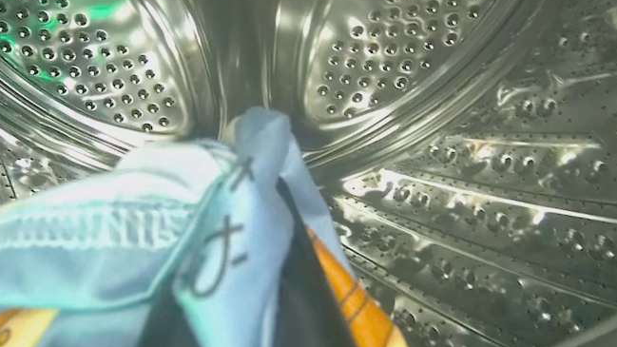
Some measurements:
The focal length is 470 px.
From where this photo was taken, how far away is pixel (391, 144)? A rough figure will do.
approximately 0.37m

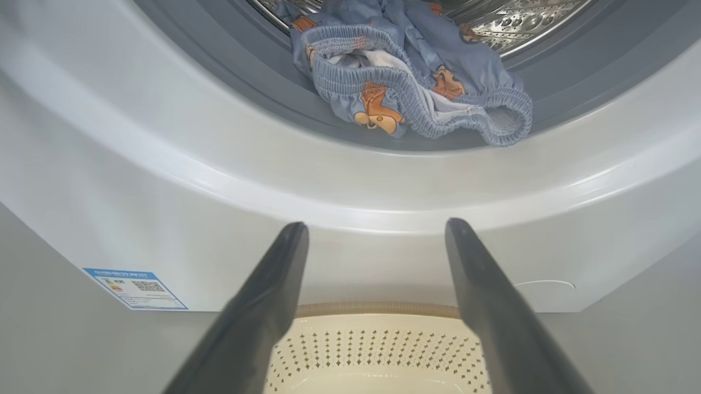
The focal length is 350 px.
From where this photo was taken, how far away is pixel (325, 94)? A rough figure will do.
approximately 0.20m

